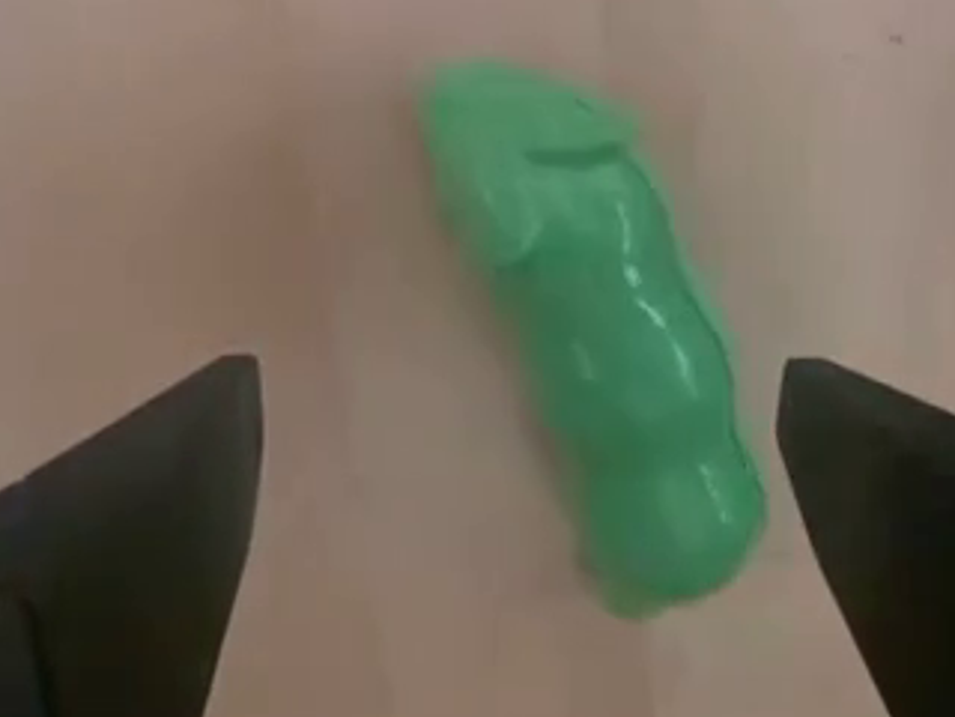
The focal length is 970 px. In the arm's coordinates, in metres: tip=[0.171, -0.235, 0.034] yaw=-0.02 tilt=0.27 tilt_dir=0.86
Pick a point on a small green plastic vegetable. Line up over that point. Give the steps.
Small green plastic vegetable: pixel (547, 186)
Where the gripper would land: (434, 326)
Gap right in the image ≈ 0.010 m
Gap up in the image ≈ 0.023 m
Image right, in the arm's axes = (cos(yaw), sin(yaw)) = (cos(-0.02), sin(-0.02)) = (1.000, -0.020)
Image up, in the arm's axes = (-sin(yaw), cos(yaw)) = (0.020, 1.000)
Move = gap right × image right + gap up × image up = 0.010 × (1.000, -0.020) + 0.023 × (0.020, 1.000) = (0.010, 0.023) m
Goal = tip + move = (0.171, -0.235) + (0.010, 0.023) = (0.181, -0.212) m
Distance to move = √(0.010² + 0.023²) = 0.025 m
Already lined up (within 0.02 m)? 0.025 ≥ 0.02, so no
